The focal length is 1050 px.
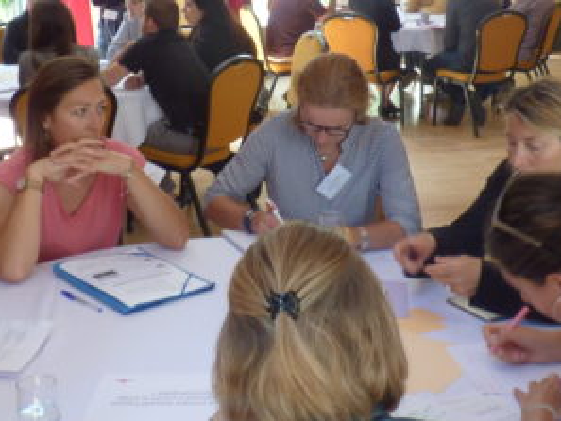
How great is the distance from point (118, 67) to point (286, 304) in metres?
4.24

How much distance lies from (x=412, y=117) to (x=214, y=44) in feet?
8.35

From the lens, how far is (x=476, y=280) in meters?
2.11

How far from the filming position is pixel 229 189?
117 inches

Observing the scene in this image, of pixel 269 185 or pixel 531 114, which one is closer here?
pixel 531 114

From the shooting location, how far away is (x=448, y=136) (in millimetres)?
7412

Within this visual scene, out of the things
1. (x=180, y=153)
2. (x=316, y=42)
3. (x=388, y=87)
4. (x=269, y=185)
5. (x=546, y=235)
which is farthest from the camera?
(x=388, y=87)

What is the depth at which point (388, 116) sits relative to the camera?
26.4 feet

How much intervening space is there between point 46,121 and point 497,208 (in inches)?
56.3

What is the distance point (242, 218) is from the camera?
111 inches

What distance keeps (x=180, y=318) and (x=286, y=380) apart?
0.99 m

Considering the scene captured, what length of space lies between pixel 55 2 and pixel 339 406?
165 inches

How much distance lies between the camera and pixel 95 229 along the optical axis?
2621 millimetres

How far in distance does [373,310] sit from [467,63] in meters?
6.51

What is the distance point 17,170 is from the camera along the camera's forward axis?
2584 millimetres

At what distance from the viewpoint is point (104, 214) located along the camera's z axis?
2.64 m

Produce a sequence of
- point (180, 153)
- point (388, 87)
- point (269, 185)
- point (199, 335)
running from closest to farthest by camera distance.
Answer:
point (199, 335), point (269, 185), point (180, 153), point (388, 87)

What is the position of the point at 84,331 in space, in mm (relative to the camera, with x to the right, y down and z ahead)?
(-379, 231, 2048)

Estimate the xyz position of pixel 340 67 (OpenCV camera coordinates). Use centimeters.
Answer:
(16, -39, 280)

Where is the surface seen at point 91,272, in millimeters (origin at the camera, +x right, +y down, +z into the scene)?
(-417, 136, 2334)

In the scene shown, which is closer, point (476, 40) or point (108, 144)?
point (108, 144)

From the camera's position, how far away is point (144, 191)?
2540 millimetres

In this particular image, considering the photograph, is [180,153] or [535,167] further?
[180,153]
